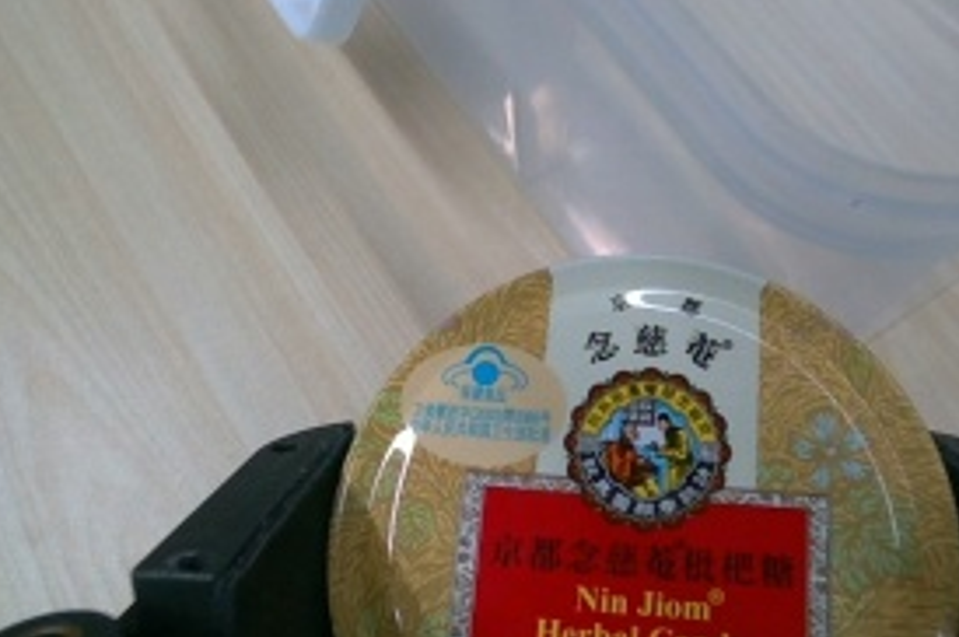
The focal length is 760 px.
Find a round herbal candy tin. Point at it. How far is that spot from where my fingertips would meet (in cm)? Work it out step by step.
Where the fingertips would meet: at (611, 471), depth ≈ 11.2 cm
Round herbal candy tin: at (649, 579), depth ≈ 7.6 cm
Ahead = object depth − fingertip depth = 7.6 − 11.2 = -3.6 cm
Right of the fingertips ≈ 0.1 cm
Down from the fingertips ≈ 0.8 cm
Straight-line distance = √(ahead² + right² + down²) = √((-3.6)² + 0.1² + 0.8²) = 3.7 cm
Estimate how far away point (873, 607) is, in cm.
7.4
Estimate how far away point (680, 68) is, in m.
0.237
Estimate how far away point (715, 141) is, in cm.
22.9
